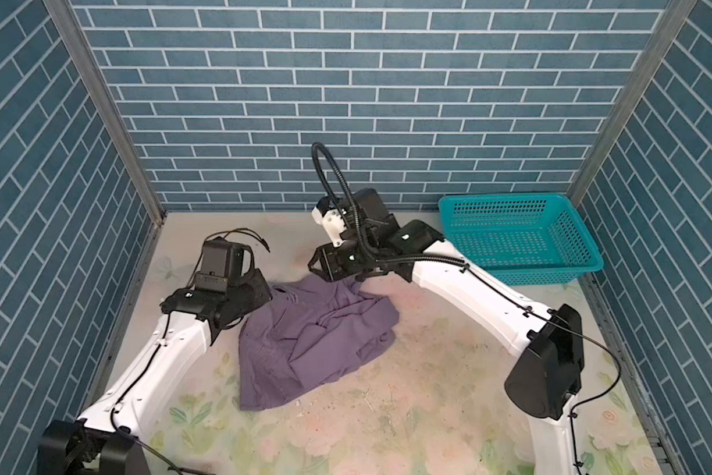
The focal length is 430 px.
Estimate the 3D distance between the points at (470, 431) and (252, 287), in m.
0.517
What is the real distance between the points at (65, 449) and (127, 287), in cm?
78.6
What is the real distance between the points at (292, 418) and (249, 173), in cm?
64.1
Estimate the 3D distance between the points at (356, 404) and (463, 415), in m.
0.219
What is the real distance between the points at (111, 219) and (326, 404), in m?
0.679
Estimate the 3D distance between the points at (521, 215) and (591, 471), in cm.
62.6
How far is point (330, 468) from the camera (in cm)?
80.8
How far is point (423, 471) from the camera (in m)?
0.808
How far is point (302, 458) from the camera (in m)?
0.818
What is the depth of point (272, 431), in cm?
85.2
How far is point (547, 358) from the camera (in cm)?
48.8
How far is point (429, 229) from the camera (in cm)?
62.9
